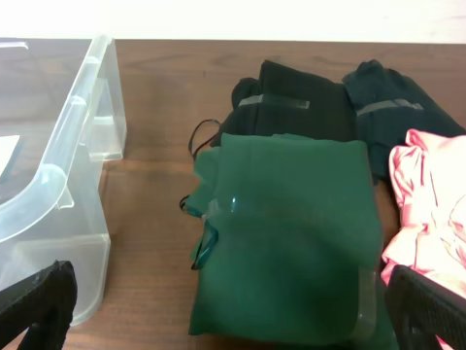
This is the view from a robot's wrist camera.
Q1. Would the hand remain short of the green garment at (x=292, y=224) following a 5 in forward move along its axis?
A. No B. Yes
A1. A

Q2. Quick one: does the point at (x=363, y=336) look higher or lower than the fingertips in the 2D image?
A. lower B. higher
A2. A

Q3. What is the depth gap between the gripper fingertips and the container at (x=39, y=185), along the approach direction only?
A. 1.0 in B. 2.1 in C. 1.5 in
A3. B

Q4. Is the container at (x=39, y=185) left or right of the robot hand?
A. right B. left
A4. B

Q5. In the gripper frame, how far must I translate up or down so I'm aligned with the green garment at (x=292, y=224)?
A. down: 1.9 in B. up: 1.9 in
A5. A

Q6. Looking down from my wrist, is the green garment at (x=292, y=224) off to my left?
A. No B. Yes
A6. A

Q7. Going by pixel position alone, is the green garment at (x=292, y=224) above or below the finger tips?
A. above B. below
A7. A

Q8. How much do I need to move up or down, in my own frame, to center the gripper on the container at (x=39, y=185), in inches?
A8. Up: 0.3 in

